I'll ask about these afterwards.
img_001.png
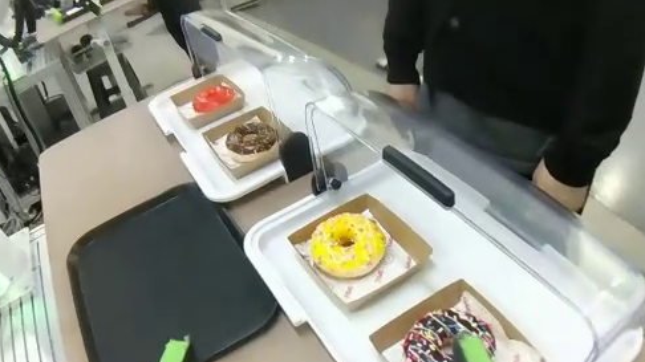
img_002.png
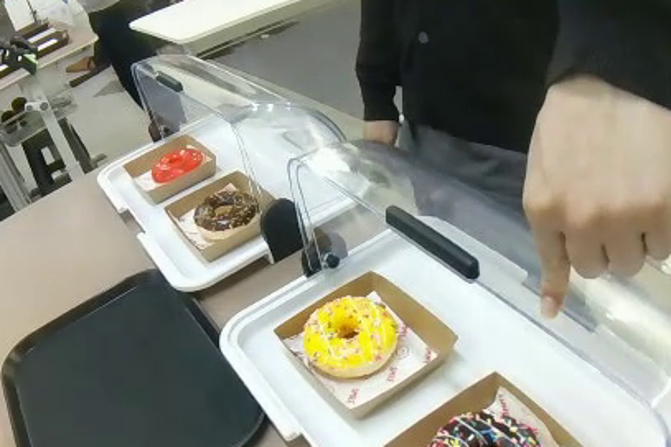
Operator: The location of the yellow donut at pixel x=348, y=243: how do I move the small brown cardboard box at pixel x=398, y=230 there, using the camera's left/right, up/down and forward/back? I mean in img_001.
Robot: 6.4 cm left, then 1.7 cm down, then 1.2 cm forward.
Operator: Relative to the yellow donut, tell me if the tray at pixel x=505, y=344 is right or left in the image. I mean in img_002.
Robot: Right.
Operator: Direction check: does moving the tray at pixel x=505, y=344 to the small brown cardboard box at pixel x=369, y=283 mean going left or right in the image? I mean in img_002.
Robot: Left.
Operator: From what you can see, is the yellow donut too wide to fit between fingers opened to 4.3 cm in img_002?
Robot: Yes.
